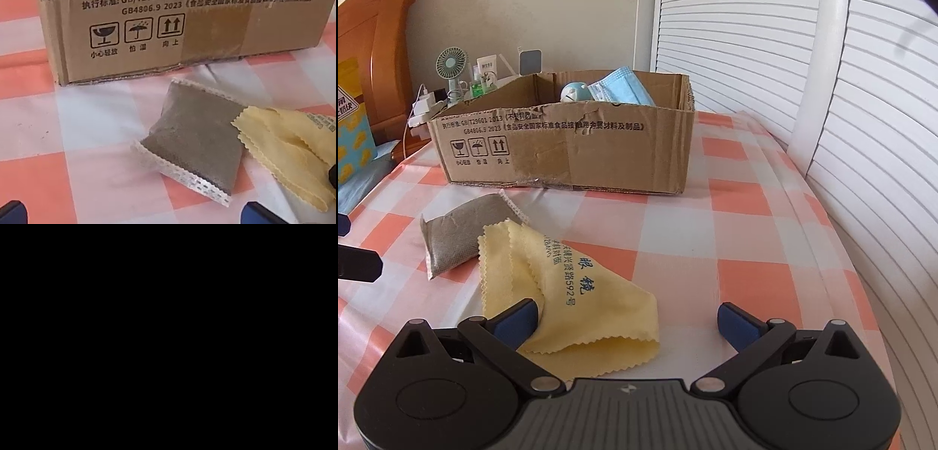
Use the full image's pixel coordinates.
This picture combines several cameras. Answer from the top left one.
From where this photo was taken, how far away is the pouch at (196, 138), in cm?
Around 20.8 centimetres.
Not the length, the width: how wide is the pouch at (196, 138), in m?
Looks like 0.057 metres.
